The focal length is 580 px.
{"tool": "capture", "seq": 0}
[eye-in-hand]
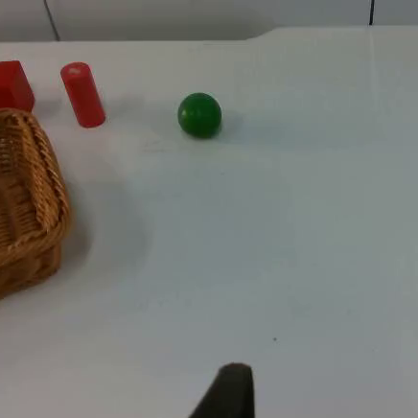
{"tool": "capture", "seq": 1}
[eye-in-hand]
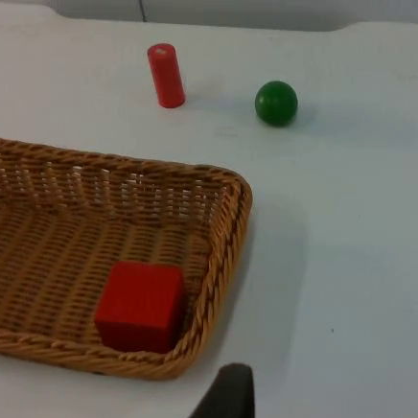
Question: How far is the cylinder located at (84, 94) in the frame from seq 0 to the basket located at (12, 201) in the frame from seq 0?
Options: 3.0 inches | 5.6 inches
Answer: 5.6 inches

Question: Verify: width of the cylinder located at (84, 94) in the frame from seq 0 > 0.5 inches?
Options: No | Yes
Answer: Yes

